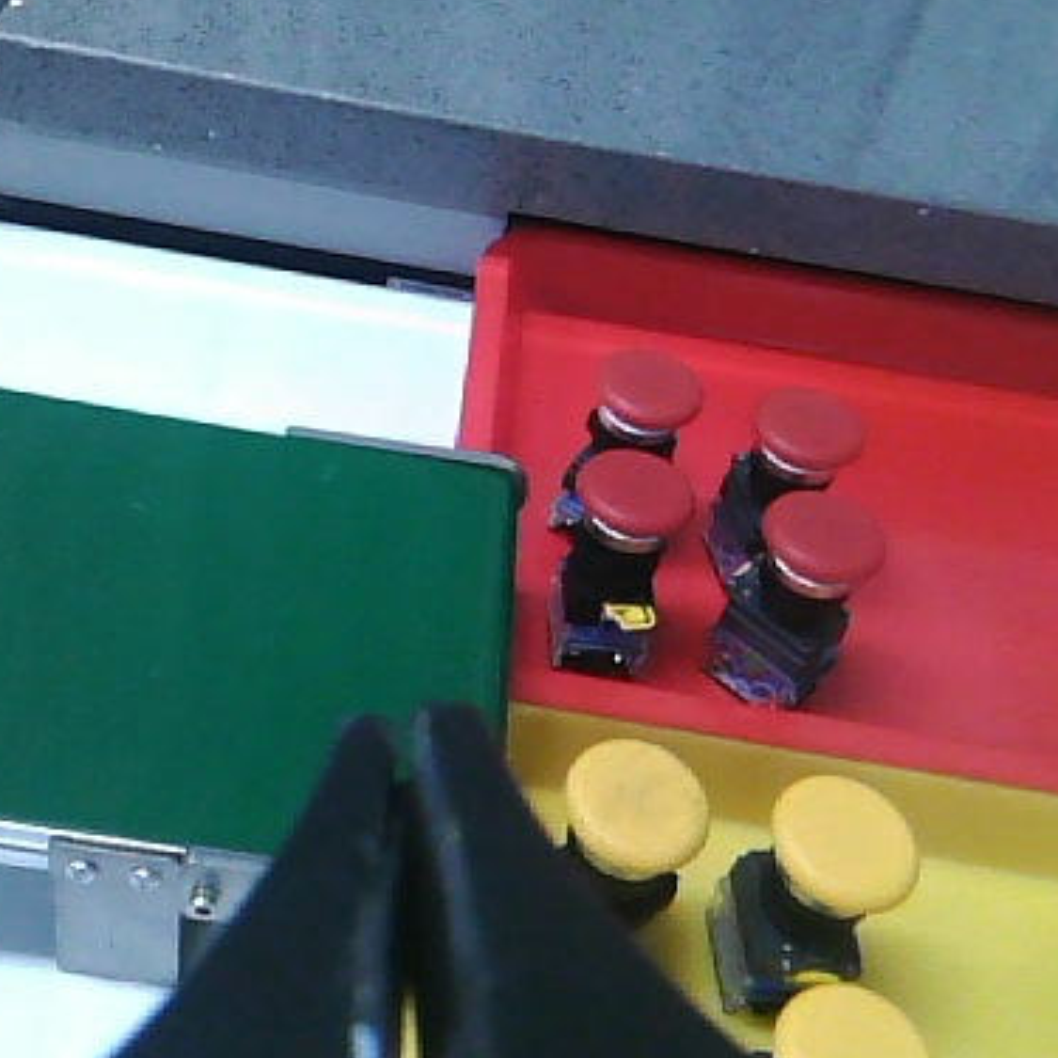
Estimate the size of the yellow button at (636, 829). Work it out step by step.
True span ~ 3.6 cm
Edges: (636, 740), (636, 878)
Span in the image = 878 - 740 = 138 px
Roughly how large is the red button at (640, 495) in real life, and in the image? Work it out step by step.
True span ~ 3.7 cm
Edges: (577, 480), (692, 508)
Span in the image = sqrt((692 - 577)**2 + (508 - 480)**2) = 118 px
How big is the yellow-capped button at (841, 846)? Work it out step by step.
True span ~ 3.6 cm
Edges: (777, 846), (915, 846)
Span in the image = 915 - 777 = 138 px
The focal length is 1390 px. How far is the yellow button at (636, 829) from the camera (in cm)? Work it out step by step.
Depth = focal length * true span / span in the image = 1390 * 3.6 / 138 = 36.3 cm
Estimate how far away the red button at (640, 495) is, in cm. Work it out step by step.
Depth = focal length * true span / span in the image = 1390 * 3.7 / 118 = 43.6 cm
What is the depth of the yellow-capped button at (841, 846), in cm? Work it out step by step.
Depth = focal length * true span / span in the image = 1390 * 3.6 / 138 = 36.3 cm
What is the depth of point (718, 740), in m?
0.435
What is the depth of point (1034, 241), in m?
0.558
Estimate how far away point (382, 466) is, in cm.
44.6
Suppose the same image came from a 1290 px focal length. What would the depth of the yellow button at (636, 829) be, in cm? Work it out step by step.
Depth = focal length * true span / span in the image = 1290 * 3.6 / 138 = 33.7 cm
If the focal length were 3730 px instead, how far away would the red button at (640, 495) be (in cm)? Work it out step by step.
Depth = focal length * true span / span in the image = 3730 * 3.7 / 118 = 117.0 cm
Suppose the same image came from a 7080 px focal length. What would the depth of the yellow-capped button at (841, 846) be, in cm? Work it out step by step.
Depth = focal length * true span / span in the image = 7080 * 3.6 / 138 = 184.7 cm
